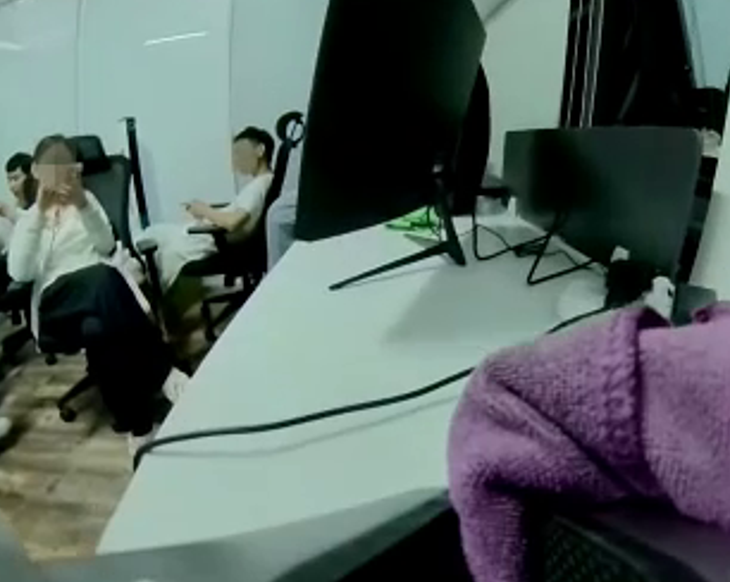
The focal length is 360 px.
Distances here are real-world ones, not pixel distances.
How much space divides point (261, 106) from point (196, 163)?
582mm

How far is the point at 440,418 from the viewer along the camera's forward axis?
277 millimetres

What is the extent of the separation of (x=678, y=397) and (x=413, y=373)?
0.289 m

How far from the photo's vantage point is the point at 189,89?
238.4 centimetres

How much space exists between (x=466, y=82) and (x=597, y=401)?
753mm

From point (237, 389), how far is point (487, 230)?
0.698 m

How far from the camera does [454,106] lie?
0.630 meters

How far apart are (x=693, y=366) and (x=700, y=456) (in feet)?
0.068

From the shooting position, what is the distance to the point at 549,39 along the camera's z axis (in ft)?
3.687

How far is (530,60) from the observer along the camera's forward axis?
131.1 centimetres

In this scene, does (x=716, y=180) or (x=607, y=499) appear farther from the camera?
(x=716, y=180)

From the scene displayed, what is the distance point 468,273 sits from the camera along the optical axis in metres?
0.587

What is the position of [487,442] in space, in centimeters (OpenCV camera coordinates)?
(3.1, 4.1, 8.7)

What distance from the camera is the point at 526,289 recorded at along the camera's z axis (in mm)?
505

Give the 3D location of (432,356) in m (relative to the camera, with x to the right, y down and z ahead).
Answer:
(0.068, 0.068, 0.364)

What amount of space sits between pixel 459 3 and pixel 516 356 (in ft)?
2.057

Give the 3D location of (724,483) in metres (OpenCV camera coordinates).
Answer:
(0.070, 0.041, 0.043)

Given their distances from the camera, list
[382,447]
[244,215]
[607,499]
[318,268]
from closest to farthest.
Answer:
1. [607,499]
2. [382,447]
3. [318,268]
4. [244,215]

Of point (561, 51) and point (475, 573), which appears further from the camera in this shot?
point (561, 51)

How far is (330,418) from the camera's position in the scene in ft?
0.964

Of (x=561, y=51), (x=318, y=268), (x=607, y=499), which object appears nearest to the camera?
(x=607, y=499)

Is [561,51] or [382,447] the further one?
[561,51]

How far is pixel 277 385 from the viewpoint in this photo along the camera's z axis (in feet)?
1.132
